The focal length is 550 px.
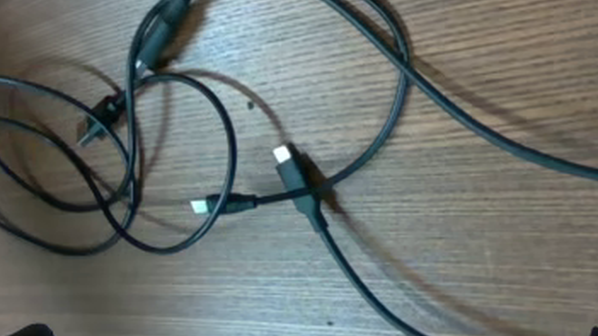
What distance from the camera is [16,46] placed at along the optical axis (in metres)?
0.30

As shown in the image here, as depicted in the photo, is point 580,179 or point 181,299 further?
point 181,299

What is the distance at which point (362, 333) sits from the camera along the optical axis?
0.26 m

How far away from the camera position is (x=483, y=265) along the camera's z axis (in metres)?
0.22

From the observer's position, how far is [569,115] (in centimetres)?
18.8

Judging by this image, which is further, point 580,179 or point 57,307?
point 57,307

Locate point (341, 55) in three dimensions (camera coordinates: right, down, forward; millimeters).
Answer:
(17, -45, 219)

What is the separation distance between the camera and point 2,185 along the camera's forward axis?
1.112ft

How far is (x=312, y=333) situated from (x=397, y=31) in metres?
0.15

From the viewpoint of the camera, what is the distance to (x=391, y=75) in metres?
0.21

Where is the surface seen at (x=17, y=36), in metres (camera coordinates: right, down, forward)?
(-0.148, -0.069, 0.296)

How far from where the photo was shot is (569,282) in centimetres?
20.6

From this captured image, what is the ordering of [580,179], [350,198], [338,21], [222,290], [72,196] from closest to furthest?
[580,179] → [338,21] → [350,198] → [222,290] → [72,196]

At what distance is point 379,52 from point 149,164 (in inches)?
5.28

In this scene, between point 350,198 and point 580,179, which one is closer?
point 580,179

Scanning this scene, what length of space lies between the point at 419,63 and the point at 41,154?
22.1cm

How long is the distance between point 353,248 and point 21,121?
202mm

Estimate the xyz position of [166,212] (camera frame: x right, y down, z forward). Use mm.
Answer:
(-67, 22, 287)

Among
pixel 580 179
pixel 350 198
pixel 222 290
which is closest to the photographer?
pixel 580 179

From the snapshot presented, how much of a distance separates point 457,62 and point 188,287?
182 mm

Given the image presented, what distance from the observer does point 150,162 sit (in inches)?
11.06

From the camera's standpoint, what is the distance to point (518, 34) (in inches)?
7.38

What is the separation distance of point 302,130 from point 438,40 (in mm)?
70
